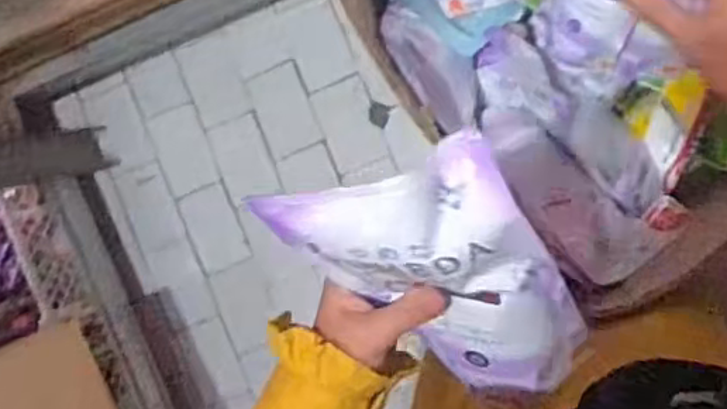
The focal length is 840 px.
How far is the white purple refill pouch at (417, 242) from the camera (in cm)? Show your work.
Edge pixels: (300, 192), (550, 390)
Physical span ≈ 17.0 cm
Span in the image = √((550 - 300)² + (390 - 192)²) = 319 px
Depth = focal length · physical span / span in the image = 840 · 17.0 / 319 = 44.8 cm
